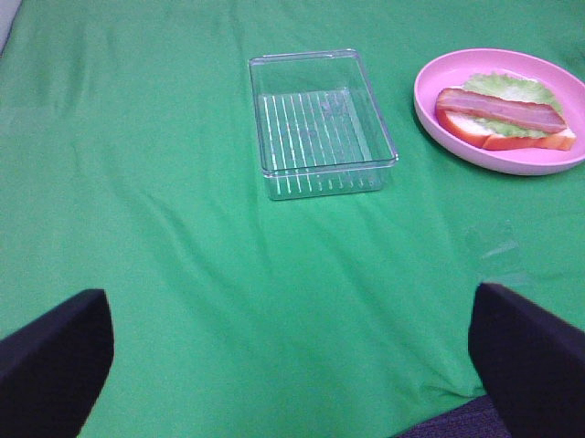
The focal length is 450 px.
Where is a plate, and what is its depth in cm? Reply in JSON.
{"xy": [452, 68], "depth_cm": 58.0}
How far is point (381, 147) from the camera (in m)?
0.464
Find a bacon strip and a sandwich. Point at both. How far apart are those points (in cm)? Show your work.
Bacon strip: pixel (525, 114), depth ≈ 50.3 cm
Sandwich: pixel (496, 111), depth ≈ 50.4 cm
Offset in the image plane ≈ 3.1 cm
Depth offset = 50.4 - 50.3 = 0.1 cm
Distance = √(offset in the image plane² + depth offset²) = √(3.1² + 0.1²) = 3.1 cm
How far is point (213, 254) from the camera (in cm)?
42.0
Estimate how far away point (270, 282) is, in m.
0.402
